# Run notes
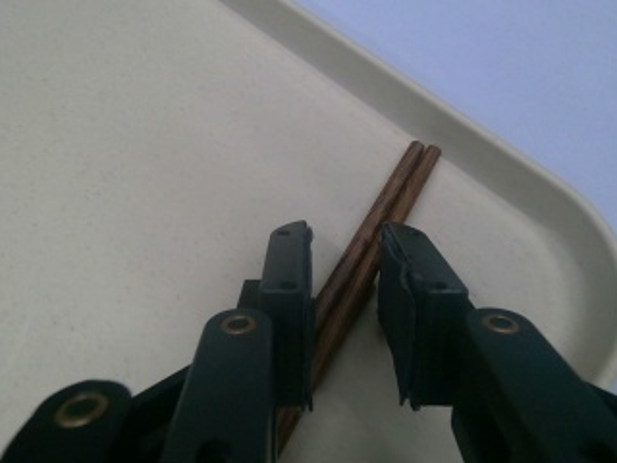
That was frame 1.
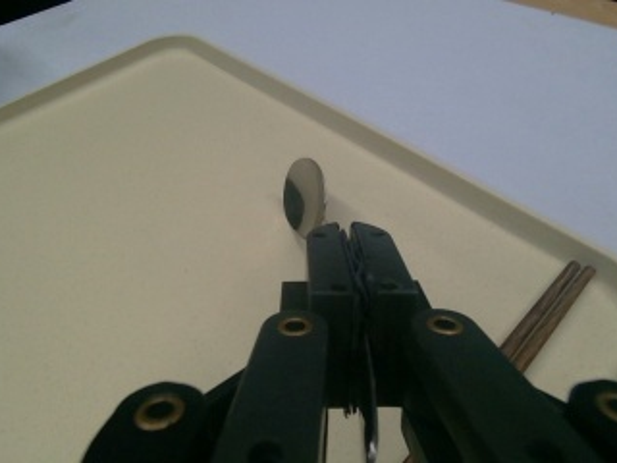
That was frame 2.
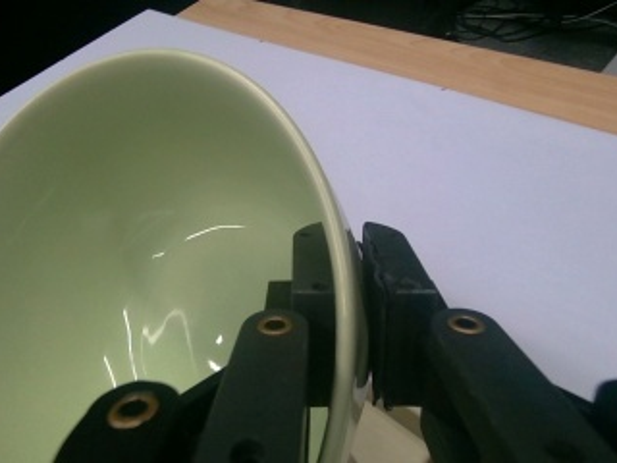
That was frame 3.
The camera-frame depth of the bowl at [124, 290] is 17.2 centimetres.
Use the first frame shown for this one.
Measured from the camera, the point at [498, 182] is 12.0 centimetres away.
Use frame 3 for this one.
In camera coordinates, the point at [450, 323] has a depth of 6.9 centimetres.
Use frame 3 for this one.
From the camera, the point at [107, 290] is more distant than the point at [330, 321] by 9.4 centimetres.
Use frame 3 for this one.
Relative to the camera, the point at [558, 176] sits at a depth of 25.7 centimetres.
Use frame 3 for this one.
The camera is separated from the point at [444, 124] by 30.1 centimetres.
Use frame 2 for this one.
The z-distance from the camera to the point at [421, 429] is 6.8 centimetres.
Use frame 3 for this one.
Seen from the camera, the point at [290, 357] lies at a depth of 6.2 centimetres.
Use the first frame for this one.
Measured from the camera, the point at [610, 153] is 13.4 centimetres away.
